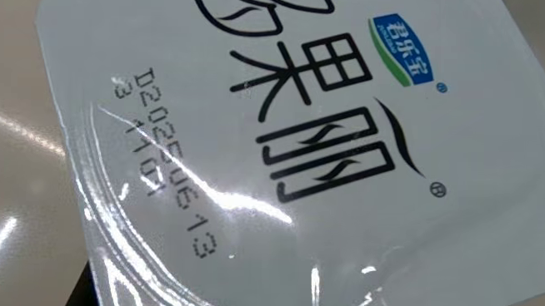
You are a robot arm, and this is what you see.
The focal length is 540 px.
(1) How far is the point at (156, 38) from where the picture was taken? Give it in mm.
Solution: roughly 83 millimetres
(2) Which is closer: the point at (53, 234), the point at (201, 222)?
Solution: the point at (201, 222)
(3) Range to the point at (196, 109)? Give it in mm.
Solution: roughly 78 millimetres
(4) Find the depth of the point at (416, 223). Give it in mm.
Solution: roughly 73 millimetres
